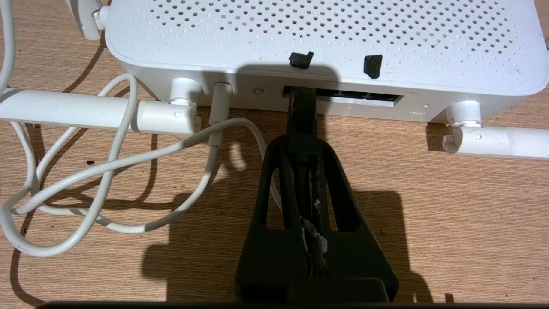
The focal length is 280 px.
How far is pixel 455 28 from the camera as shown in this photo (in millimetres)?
119

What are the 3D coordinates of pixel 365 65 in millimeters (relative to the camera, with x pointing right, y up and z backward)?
(36, 37, -112)

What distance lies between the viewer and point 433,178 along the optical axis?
0.142 meters

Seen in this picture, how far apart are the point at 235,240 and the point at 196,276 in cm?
2.3

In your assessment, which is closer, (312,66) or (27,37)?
(312,66)

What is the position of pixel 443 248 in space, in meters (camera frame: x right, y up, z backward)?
(0.081, -0.044, -0.132)

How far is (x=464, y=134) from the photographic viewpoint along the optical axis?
0.120 metres

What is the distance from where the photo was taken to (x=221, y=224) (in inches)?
5.08

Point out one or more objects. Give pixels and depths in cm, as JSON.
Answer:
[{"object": "router", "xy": [343, 39], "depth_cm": 11.4}]

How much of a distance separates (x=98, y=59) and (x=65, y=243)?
106mm

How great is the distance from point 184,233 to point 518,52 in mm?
167

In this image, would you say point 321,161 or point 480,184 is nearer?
point 321,161

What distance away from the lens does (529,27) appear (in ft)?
0.397

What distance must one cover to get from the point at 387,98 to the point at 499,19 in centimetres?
5.8

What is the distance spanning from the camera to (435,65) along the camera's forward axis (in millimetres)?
115

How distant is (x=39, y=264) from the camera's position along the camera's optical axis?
0.121 meters

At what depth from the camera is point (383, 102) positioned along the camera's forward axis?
13.0 centimetres
